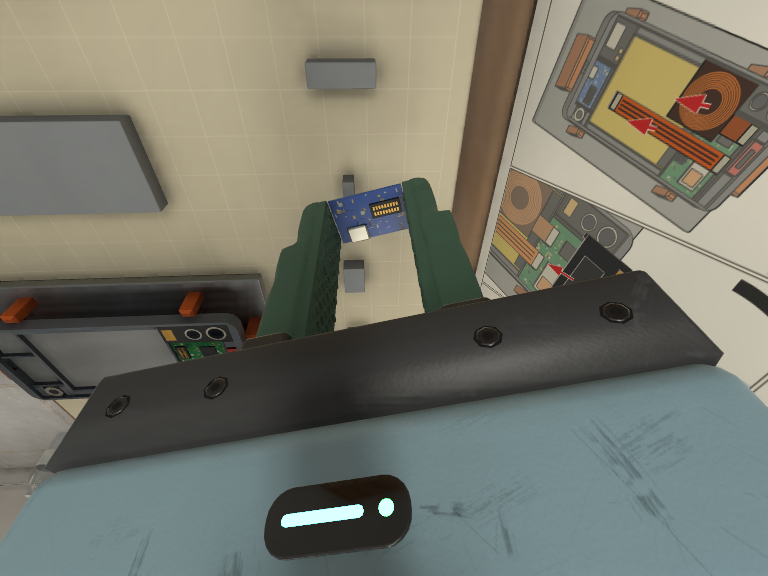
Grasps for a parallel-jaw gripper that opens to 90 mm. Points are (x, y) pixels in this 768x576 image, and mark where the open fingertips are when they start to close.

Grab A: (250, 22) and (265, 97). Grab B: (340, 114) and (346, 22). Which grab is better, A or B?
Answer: B

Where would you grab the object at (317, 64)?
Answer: [[338, 24], [343, 112]]

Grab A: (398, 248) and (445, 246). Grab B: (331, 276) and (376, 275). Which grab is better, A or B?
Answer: B

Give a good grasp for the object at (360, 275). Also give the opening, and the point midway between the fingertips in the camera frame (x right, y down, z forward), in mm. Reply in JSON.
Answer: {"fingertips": [[327, 273], [380, 271]], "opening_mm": 35, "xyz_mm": [-20, -10, 232]}

